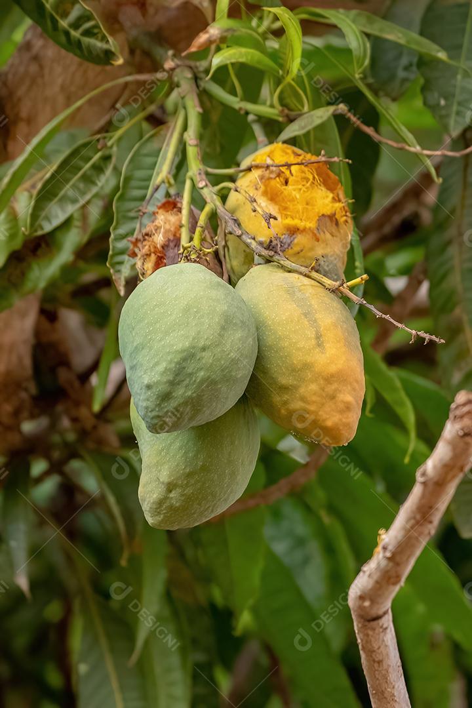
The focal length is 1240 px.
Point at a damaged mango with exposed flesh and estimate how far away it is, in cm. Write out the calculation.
Location: (292, 210)
Endpoints: (242, 162), (345, 266)
Size in pixels = √((345 - 242)² + (266 - 162)²) = 146 px
Physical size ≈ 9.2 cm
Distance from the camera = focal length × physical size / size in pixels = 1240 × 9.2 / 146 = 78.1 cm
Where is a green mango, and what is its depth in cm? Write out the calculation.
Location: (186, 347)
Endpoints: (181, 429), (189, 263)
Size in pixels = √((189 - 181)² + (429 - 263)²) = 166 px
Physical size ≈ 9.0 cm
Distance from the camera = focal length × physical size / size in pixels = 1240 × 9.0 / 166 = 67.2 cm
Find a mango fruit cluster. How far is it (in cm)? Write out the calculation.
Location: (242, 349)
Endpoints: (160, 528), (325, 165)
Size in pixels = √((325 - 160)² + (528 - 165)²) = 399 px
Physical size ≈ 22.5 cm
Distance from the camera = focal length × physical size / size in pixels = 1240 × 22.5 / 399 = 69.9 cm
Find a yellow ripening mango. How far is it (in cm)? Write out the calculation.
Location: (303, 355)
Endpoints: (271, 263), (336, 444)
Size in pixels = √((336 - 271)² + (444 - 263)²) = 192 px
Physical size ≈ 10.9 cm
Distance from the camera = focal length × physical size / size in pixels = 1240 × 10.9 / 192 = 70.4 cm
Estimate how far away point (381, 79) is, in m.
1.018
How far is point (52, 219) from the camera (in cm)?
93.1
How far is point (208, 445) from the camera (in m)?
0.703
